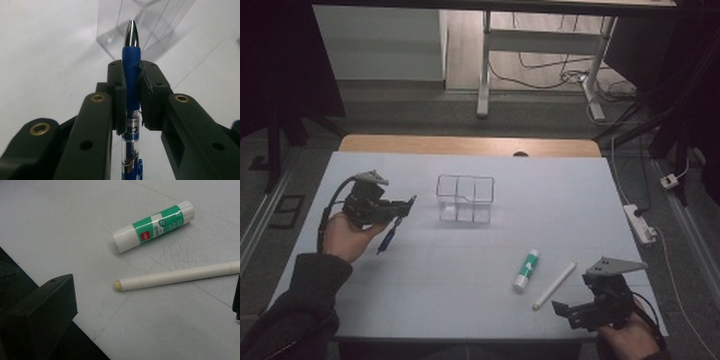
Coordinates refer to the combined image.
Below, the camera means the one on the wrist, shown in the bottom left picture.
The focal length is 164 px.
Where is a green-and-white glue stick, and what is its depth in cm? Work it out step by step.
Pixel: (153, 225)
Edges: (115, 243), (193, 208)
Apparent size = √((193 − 115)² + (243 − 208)²) = 85 px
Real size ≈ 9.7 cm
Depth = focal length × real size ÷ apparent size = 164 × 9.7 ÷ 85 = 18.7 cm
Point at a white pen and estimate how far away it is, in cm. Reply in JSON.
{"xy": [187, 274], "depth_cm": 16.9}
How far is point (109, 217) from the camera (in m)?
0.230
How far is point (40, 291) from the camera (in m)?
0.073
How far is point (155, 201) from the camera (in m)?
0.230
